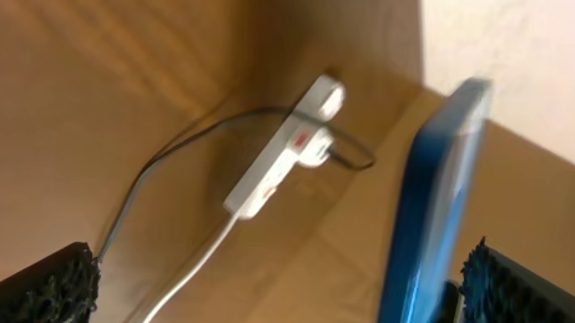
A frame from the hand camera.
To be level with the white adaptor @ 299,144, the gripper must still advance 35 centimeters.
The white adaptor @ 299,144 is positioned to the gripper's right.
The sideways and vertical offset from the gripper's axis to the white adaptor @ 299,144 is 2 centimeters right and 16 centimeters down.
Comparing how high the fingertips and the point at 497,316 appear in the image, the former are higher.
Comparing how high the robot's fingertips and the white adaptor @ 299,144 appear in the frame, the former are lower.
